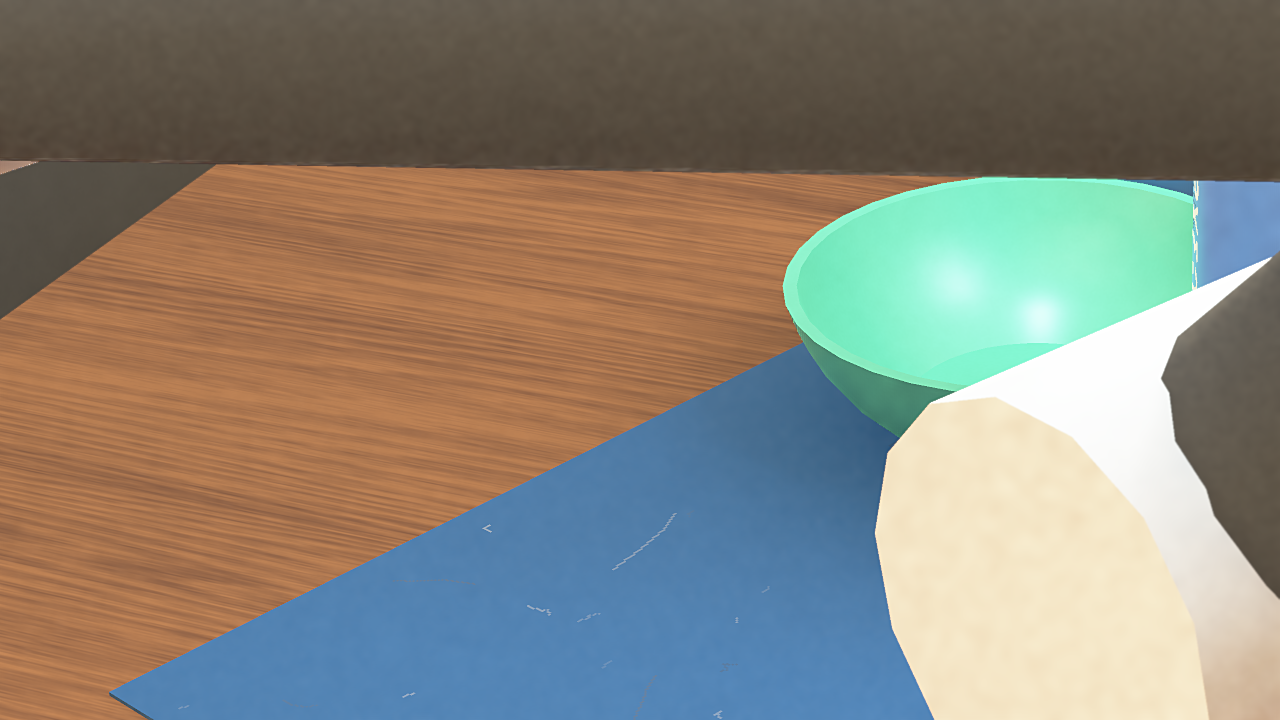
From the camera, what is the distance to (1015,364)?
0.764 metres

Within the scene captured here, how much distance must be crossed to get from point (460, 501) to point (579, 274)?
0.364 feet

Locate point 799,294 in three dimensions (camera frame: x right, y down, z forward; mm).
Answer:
(34, -14, 737)

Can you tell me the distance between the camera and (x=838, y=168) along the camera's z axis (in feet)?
1.382

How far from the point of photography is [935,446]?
444mm

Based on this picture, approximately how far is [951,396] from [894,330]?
325mm

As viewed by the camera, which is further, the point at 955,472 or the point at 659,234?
the point at 659,234

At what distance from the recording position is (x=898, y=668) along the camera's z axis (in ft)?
2.177

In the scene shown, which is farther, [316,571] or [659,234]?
[659,234]

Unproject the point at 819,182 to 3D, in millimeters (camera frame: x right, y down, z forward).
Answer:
(45, -45, 869)

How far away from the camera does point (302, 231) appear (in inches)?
33.96

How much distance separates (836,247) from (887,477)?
0.309 metres

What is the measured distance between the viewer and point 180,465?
2.483ft

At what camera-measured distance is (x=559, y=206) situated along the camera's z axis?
0.866 m

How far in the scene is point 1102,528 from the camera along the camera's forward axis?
1.382 feet

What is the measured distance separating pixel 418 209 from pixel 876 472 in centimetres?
18.4

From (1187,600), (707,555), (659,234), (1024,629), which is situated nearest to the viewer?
(1187,600)

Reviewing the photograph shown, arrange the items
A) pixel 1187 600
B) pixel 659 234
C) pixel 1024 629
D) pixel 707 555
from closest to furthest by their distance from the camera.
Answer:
1. pixel 1187 600
2. pixel 1024 629
3. pixel 707 555
4. pixel 659 234

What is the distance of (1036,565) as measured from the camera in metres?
0.435

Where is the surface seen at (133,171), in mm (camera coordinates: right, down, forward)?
(-186, -69, 1264)

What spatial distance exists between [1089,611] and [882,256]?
347mm

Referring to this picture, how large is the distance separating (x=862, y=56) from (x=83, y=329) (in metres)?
0.451
